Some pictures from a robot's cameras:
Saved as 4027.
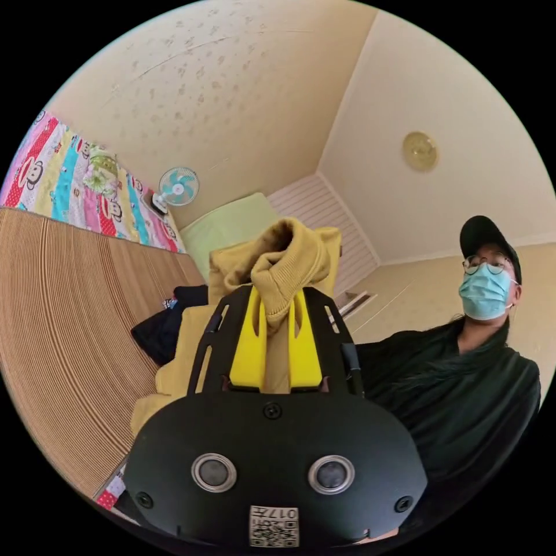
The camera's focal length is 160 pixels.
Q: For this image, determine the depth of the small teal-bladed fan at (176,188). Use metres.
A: 1.1 m
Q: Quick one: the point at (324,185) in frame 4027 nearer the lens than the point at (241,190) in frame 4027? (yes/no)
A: no
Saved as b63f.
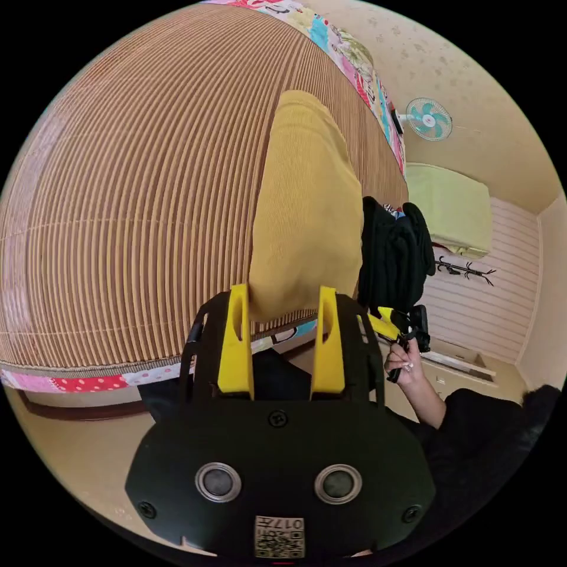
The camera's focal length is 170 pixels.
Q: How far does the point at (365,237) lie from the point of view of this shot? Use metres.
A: 0.4 m
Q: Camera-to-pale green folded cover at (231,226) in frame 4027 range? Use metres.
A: 2.2 m
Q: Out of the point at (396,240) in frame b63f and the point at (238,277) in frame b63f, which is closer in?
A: the point at (238,277) in frame b63f
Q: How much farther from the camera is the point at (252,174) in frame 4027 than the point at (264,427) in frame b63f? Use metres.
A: 1.8 m
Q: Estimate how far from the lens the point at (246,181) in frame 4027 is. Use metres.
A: 1.9 m
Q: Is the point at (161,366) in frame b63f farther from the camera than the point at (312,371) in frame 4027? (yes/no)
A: yes
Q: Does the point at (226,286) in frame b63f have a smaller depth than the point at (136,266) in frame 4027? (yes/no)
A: yes
